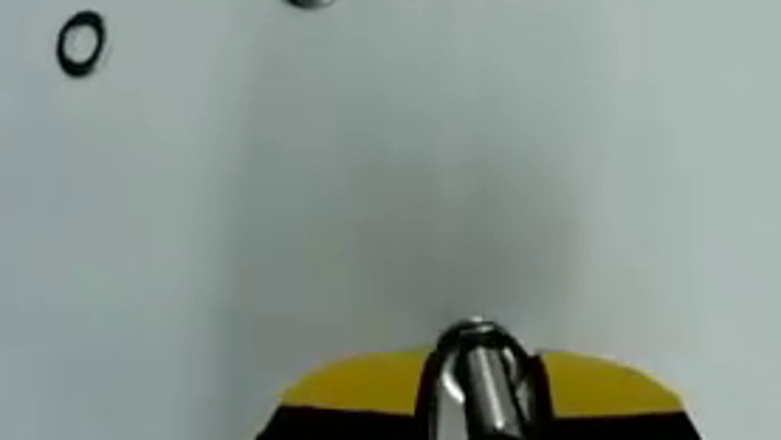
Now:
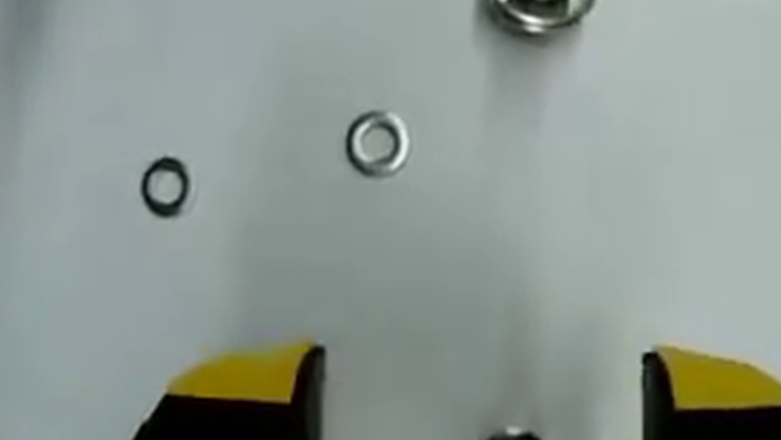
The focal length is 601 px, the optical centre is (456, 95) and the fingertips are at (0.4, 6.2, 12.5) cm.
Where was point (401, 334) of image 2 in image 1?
[337, 197]
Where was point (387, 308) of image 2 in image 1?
[321, 167]
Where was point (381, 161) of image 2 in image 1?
out of view
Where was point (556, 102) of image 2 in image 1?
out of view
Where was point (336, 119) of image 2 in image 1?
out of view
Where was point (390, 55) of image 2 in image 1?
out of view
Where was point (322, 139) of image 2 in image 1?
out of view
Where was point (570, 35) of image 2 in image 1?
out of view
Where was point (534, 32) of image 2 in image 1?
out of view
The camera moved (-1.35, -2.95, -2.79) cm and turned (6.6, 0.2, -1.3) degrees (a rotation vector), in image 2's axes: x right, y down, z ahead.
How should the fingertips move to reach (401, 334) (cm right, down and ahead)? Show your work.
Same point in image 1: (337, 197)
Lens distortion: small
With the camera's turn undone = (337, 197) rotated by (-6.6, -0.2, 1.3) degrees = (328, 267)
Shift in x = 328 - 401 = -73 px
Pixels from centre = 328 - 456 = -128 px
Depth = (focal length × move right - pixels from centre × move ahead) / shift = (601 × (-1.35) - (-128) × (-2.79)) / (-73) = (-811.35 - 357.12) / (-73) = -1168.47 / (-73) = 16.0 cm
Right of the camera ≈ -1.6 cm
Down from the camera ≈ 6.7 cm
From the fingertips = (right, down, depth) - fingertips = (-1.6, 6.7, 16.0) - (0.4, 6.2, 12.5) = (-2.0, 0.5, 3.5) cm
Would the fingertips close on that exact spot? no
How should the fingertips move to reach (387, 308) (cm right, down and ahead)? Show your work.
Same point in image 1: (321, 167)
Lens distortion: small
With the camera's turn undone = (321, 167) rotated by (-6.6, -0.2, 1.3) degrees = (314, 235)
Shift in x = 314 - 387 = -73 px
Pixels from centre = 314 - 456 = -142 px
Depth = (focal length × move right - pixels from centre × move ahead) / shift = (601 × (-1.35) - (-142) × (-2.79)) / (-73) = (-811.35 - 396.18) / (-73) = -1207.53 / (-73) = 16.5 cm
Right of the camera ≈ -2.0 cm
Down from the camera ≈ 6.2 cm
From the fingertips = (right, down, depth) - fingertips = (-2.0, 6.2, 16.5) - (0.4, 6.2, 12.5) = (-2.4, 0.0, 4.0) cm
Would the fingertips close on that exact spot? no
